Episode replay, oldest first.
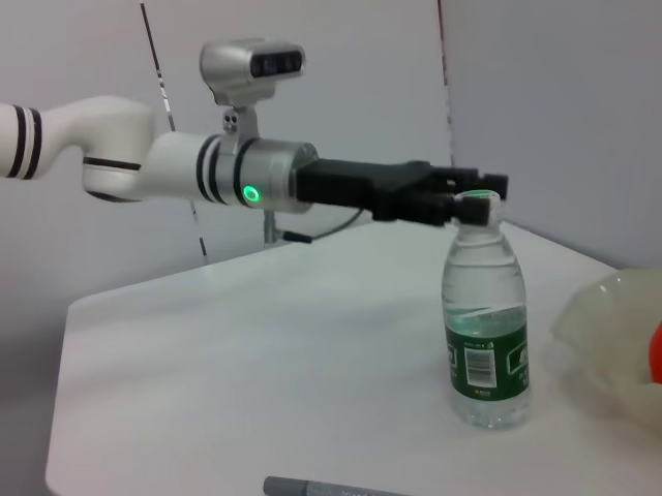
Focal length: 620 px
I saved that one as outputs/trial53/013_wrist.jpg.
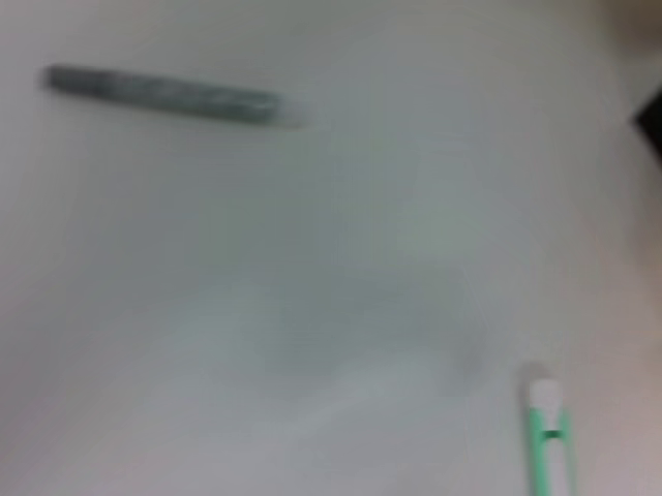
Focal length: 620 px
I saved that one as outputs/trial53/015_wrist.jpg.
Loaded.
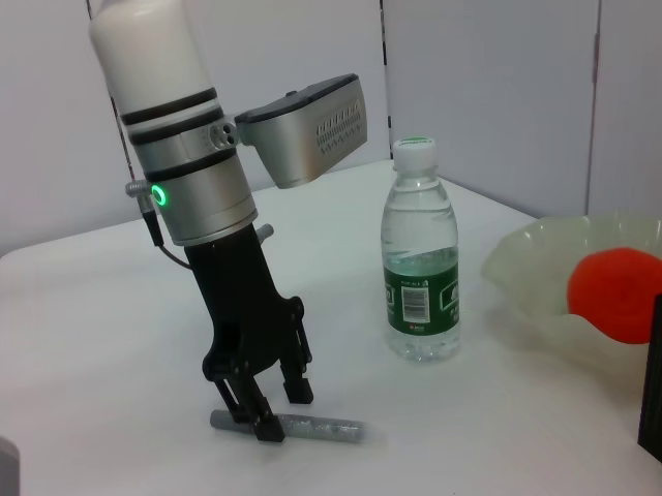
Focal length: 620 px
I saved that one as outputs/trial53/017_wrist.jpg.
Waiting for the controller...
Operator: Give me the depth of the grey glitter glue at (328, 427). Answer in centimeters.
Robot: 43.7 cm
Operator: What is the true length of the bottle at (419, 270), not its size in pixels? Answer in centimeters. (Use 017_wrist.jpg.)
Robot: 18.0 cm
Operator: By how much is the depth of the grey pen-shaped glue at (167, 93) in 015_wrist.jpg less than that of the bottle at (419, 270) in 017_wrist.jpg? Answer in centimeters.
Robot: 16.9 cm
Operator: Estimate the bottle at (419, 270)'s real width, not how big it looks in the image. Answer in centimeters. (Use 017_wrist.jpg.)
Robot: 5.8 cm
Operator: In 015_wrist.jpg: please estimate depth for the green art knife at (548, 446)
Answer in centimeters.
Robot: 27.1 cm
